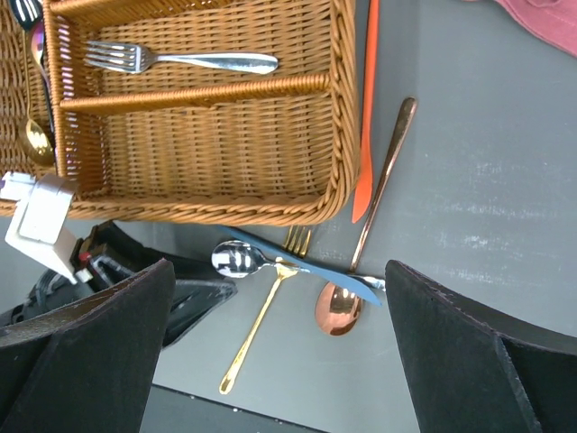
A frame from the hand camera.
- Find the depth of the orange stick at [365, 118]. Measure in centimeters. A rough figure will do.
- Its depth is about 29 centimeters.
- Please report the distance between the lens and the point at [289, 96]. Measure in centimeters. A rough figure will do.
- Around 31 centimeters.
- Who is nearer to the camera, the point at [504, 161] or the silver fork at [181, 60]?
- The point at [504, 161] sits closer.
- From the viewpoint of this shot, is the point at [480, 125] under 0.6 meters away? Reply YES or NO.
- YES
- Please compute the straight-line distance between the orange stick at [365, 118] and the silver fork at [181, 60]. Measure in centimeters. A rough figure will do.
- I get 18 centimeters.
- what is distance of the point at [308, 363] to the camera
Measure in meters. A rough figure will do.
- The camera is 0.34 meters from the point at [308, 363].
